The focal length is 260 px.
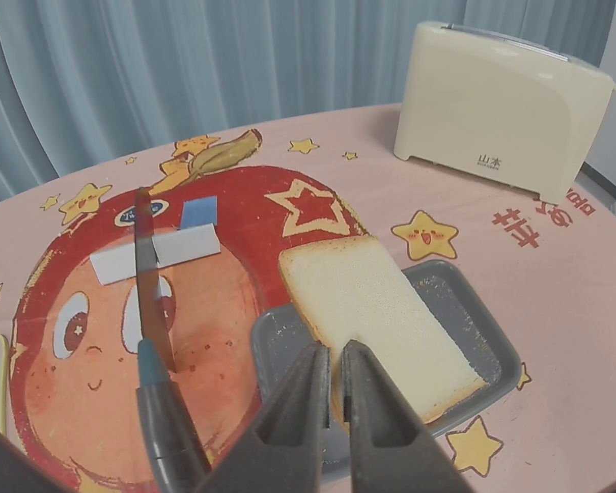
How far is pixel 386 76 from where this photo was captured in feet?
2.856

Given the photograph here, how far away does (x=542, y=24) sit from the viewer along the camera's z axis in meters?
0.726

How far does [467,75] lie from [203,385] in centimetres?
34.0

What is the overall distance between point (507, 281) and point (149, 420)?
9.92 inches

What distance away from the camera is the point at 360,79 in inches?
34.32

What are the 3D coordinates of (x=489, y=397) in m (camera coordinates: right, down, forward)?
(0.109, 0.098, 0.133)

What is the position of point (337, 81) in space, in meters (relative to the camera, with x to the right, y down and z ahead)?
(0.098, -0.587, 0.838)

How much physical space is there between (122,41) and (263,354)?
915 mm

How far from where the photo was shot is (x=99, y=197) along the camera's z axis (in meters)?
0.298

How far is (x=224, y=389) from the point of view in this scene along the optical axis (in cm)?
15.8

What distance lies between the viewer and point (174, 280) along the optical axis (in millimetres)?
215

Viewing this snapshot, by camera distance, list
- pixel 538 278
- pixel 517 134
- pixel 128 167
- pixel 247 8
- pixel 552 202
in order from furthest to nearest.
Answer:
pixel 247 8, pixel 128 167, pixel 552 202, pixel 517 134, pixel 538 278

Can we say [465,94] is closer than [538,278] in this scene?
No

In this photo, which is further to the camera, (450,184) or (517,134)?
(450,184)

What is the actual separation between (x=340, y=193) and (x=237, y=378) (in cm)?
19.5

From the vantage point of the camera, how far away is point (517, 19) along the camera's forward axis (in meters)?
0.715

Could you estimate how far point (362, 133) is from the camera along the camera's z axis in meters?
0.356

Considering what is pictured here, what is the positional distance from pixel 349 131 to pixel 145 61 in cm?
70.8

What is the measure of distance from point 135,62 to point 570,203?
1.051 meters

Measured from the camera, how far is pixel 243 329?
0.184 metres

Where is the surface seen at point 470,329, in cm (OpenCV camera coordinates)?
(11.0, 6.0, 16.2)

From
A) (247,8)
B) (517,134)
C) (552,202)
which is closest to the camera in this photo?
(517,134)

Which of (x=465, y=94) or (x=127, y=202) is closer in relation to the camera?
(x=465, y=94)
